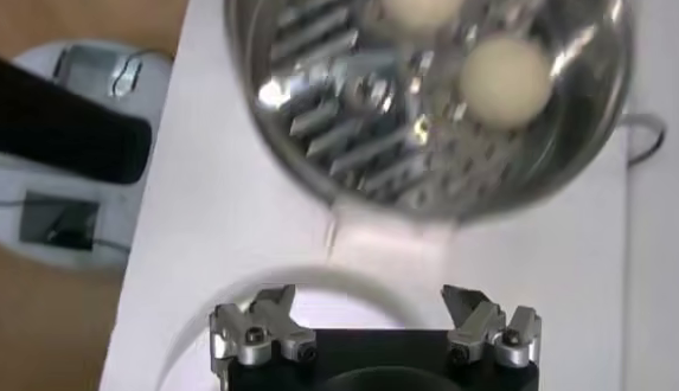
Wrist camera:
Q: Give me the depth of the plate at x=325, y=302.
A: 42.2 centimeters.
